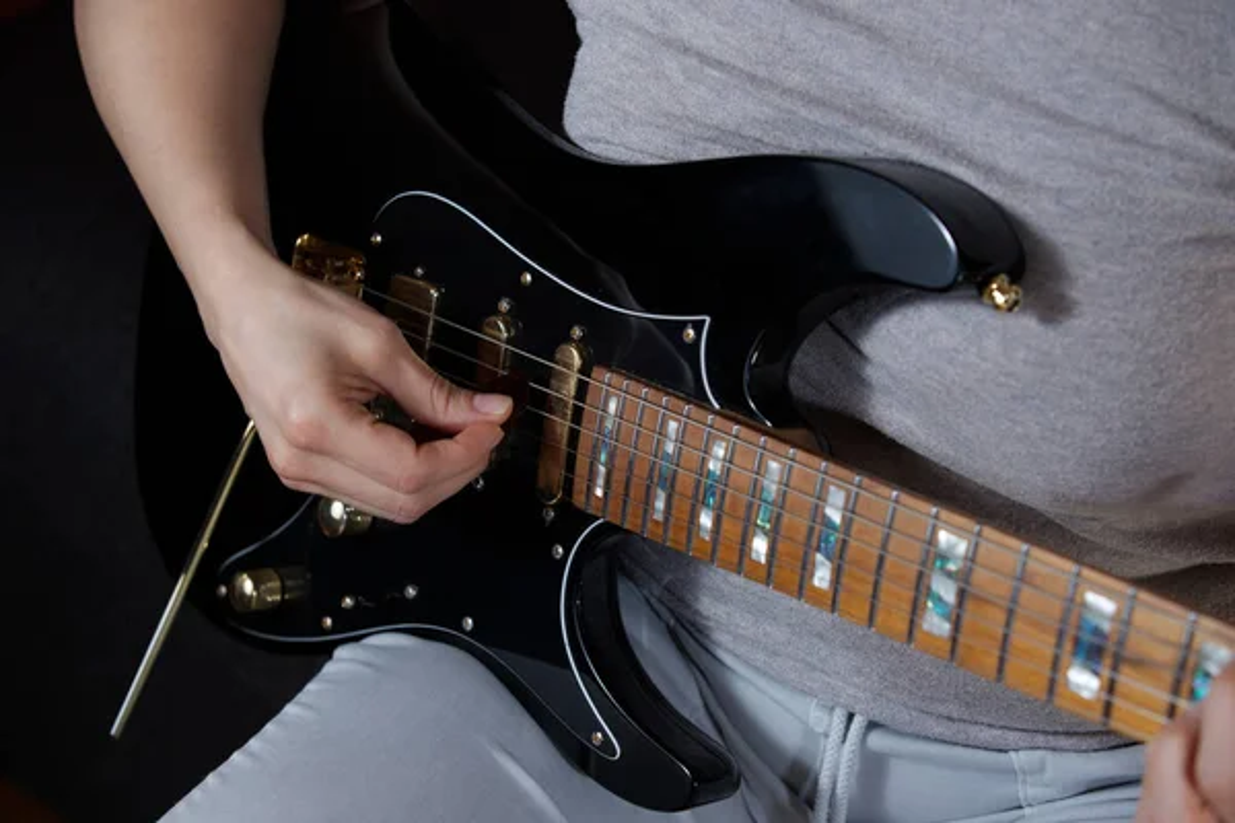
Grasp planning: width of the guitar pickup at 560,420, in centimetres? About 1.6 cm across.
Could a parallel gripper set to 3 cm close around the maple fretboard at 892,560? No
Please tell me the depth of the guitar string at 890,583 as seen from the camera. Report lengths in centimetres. 93.6 cm.
